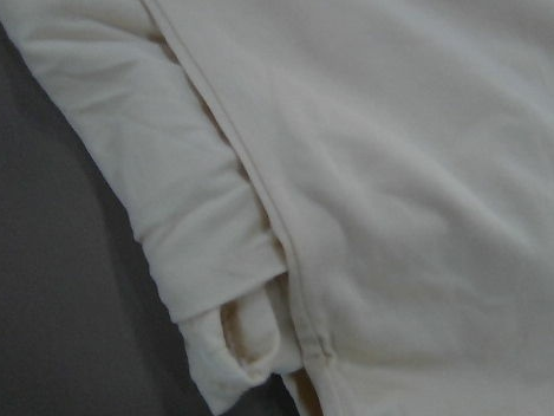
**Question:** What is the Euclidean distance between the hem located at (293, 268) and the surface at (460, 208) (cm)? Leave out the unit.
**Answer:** 6

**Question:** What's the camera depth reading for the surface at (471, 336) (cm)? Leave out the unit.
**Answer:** 18

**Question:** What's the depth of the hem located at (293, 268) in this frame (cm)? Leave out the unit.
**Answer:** 16

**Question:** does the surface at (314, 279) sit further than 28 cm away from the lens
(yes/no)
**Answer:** no

